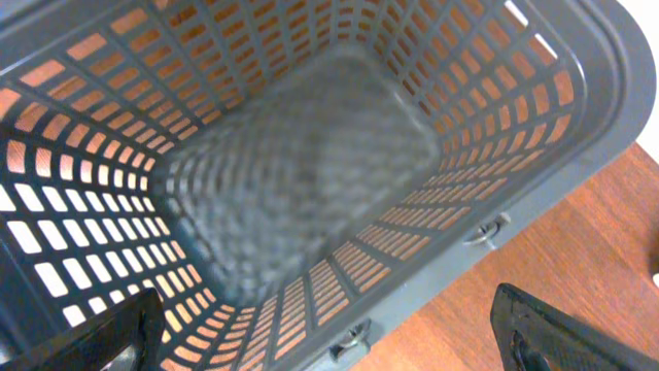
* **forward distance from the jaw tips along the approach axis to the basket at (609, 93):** 15.5 cm
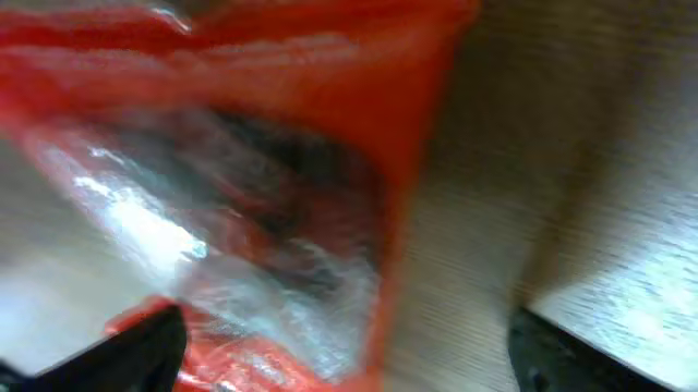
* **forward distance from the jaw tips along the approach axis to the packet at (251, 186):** 3.3 cm
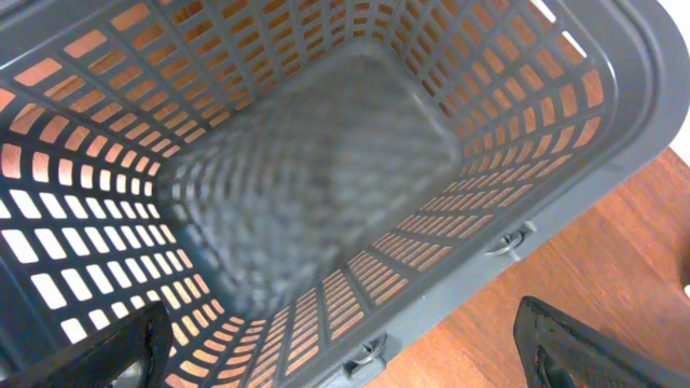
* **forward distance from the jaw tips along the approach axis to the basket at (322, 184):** 34.0 cm
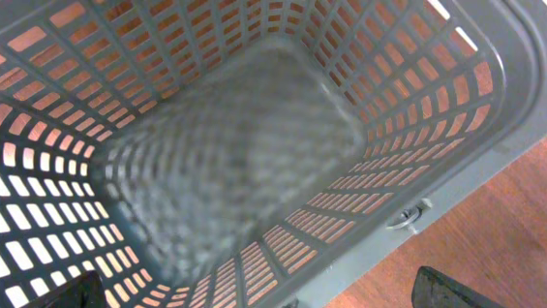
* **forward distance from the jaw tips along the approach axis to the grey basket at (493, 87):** 17.8 cm
